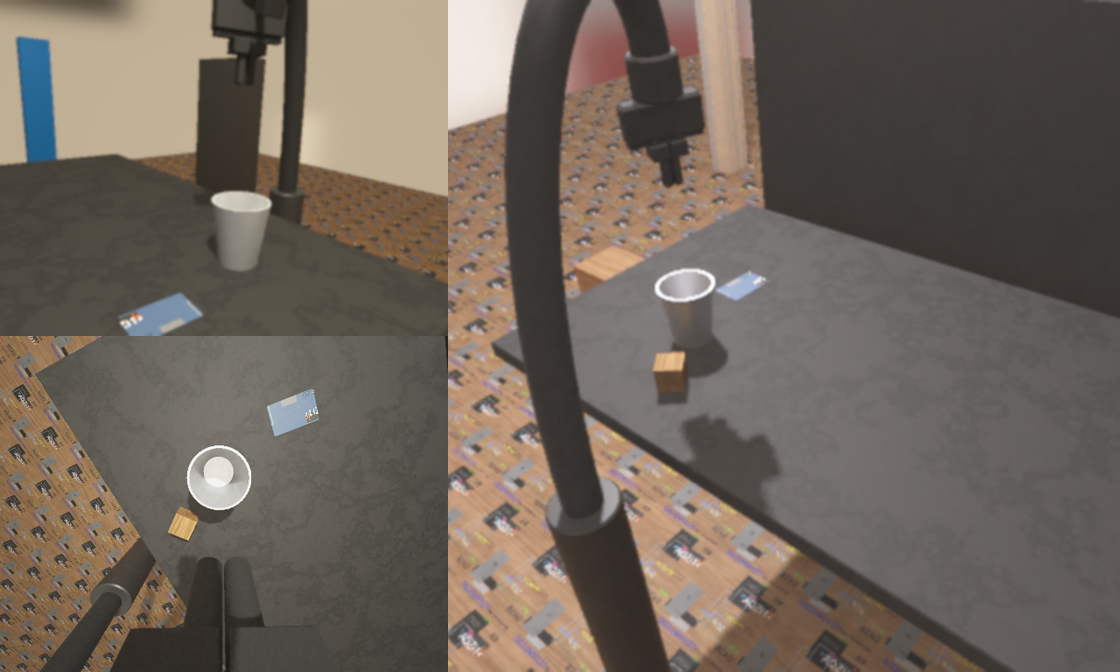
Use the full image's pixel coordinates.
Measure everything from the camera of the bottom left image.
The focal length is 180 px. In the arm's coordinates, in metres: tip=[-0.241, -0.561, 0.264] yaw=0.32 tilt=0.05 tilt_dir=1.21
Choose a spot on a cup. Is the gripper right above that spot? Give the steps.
Cup: pixel (219, 478)
Where the gripper would land: (218, 483)
Gap right in the picture ≈ 0.003 m
Gap up in the picture ≈ 0.011 m
Picture right, in the arm's axes = (cos(yaw), sin(yaw)) = (cos(0.32), sin(0.32)) = (0.949, 0.315)
Picture up, in the arm's axes = (-sin(yaw), cos(yaw)) = (-0.315, 0.949)
Move = gap right × picture right + gap up × picture up = 0.003 × (0.949, 0.315) + 0.011 × (-0.315, 0.949) = (-0.001, 0.011) m
New position = tip + move = (-0.241, -0.561) + (-0.001, 0.011) = (-0.242, -0.550) m
Length of the move = √((-0.001)² + 0.011²) = 0.011 m
Lined up (within 0.02 m)? 0.011 < 0.02, so yes
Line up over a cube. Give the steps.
Cube: pixel (184, 523)
Where the gripper would land: (218, 483)
Gap right in the picture ≈ -0.064 m
Gap up in the picture ≈ -0.066 m
Picture right, in the arm's axes = (cos(yaw), sin(yaw)) = (cos(0.32), sin(0.32)) = (0.949, 0.315)
Picture up, in the arm's axes = (-sin(yaw), cos(yaw)) = (-0.315, 0.949)
Move = gap right × picture right + gap up × picture up = -0.064 × (0.949, 0.315) + (-0.066) × (-0.315, 0.949) = (-0.040, -0.083) m
New position = tip + move = (-0.241, -0.561) + (-0.040, -0.083) = (-0.281, -0.644) m
Length of the move = √((-0.040)² + (-0.083)²) = 0.092 m
Lined up already (within 0.02 m)? 0.092 ≥ 0.02, so no
